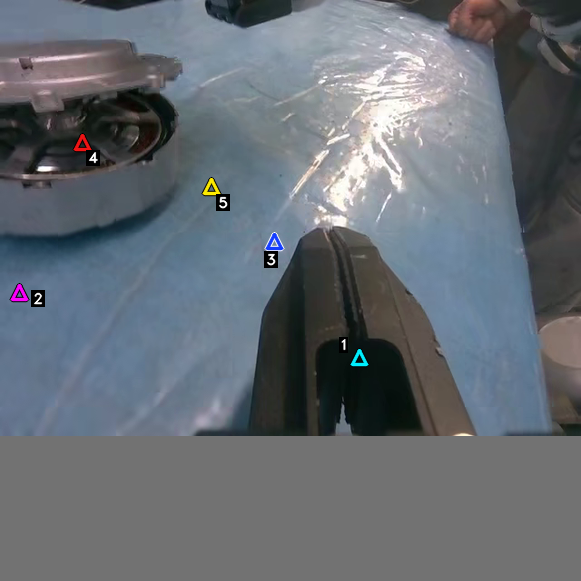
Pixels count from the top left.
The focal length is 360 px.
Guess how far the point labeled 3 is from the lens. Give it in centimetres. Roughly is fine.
The point labeled 3 appears at a camera distance of 16cm.
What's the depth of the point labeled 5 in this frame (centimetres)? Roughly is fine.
Along the camera's viewing axis, the point labeled 5 is 18cm out.
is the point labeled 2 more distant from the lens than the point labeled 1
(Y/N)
Y
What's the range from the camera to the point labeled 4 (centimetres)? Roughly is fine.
From the look of it, the point labeled 4 is 13cm from the camera.
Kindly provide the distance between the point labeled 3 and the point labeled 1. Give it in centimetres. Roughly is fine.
The point labeled 3 and the point labeled 1 are 10cm apart.
